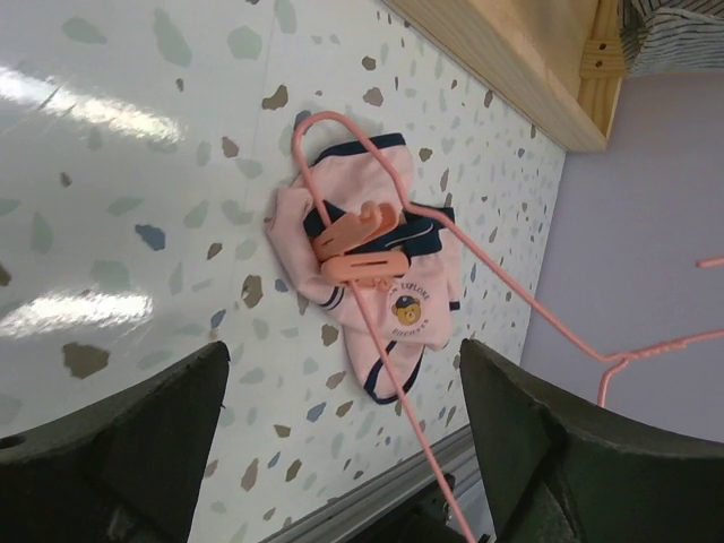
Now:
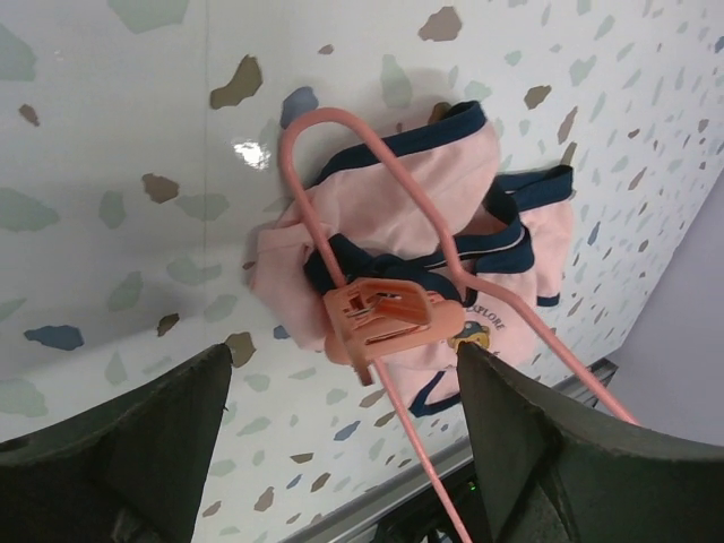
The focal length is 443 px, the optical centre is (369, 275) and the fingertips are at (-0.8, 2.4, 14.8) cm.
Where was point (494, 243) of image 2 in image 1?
[415, 230]
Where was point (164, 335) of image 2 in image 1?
[211, 259]
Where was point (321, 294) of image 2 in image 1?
[314, 241]
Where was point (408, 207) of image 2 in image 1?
[366, 190]
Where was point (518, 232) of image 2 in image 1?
[429, 223]
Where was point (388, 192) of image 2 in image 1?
[354, 178]
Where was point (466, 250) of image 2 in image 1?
[396, 238]
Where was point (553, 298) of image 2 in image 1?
[457, 301]
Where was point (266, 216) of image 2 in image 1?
[281, 186]
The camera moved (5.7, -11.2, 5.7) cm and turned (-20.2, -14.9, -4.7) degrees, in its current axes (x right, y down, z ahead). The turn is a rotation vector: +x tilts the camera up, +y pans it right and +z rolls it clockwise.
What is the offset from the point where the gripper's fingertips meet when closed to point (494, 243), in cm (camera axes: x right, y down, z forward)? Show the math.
In image 1: (415, 230)
Lens distortion: small
With the camera's turn undone = (415, 230) rotated by (20.2, 14.9, 4.7) degrees = (563, 59)
Shift in y = 59 - 243 = -184 px
Pixels from centre = 59 - 275 = -216 px
Depth = (focal length * move down - pixels from centre * move ahead) / shift = (443 * (-11.2) - (-216) * 5.7) / (-184) = (-4961.6 - (-1231.2)) / (-184) = -3730.4 / (-184) = 20.3 cm
Right of the camera = (x - centre x) * depth / focal length = (494 - 369) * 20.3 / 443 = 5.7 cm
Down from the camera = (y - centre y) * depth / focal length = (243 - 275) * 20.3 / 443 = -1.5 cm
Offset = (right, down, depth) - fingertips = (5.7, -1.5, 20.3) - (-0.8, 2.4, 14.8) = (6.5, -3.9, 5.5) cm
Would the fingertips close on that exact spot? no
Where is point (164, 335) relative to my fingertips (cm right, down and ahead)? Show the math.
In image 1: (211, 259)
Lens distortion: small
With the camera's turn undone = (211, 259) rotated by (20.2, 14.9, 4.7) degrees = (334, 90)
Shift in y = 90 - 335 = -245 px
Pixels from centre = 90 - 275 = -185 px
Depth = (focal length * move down - pixels from centre * move ahead) / shift = (443 * (-11.2) - (-185) * 5.7) / (-245) = (-4961.6 - (-1054.5)) / (-245) = -3907.1 / (-245) = 15.9 cm
Right of the camera = (x - centre x) * depth / focal length = (164 - 369) * 15.9 / 443 = -7.4 cm
Down from the camera = (y - centre y) * depth / focal length = (335 - 275) * 15.9 / 443 = 2.2 cm
Offset = (right, down, depth) - fingertips = (-7.4, 2.2, 15.9) - (-0.8, 2.4, 14.8) = (-6.6, -0.2, 1.1) cm
Would the fingertips close on that exact spot? no
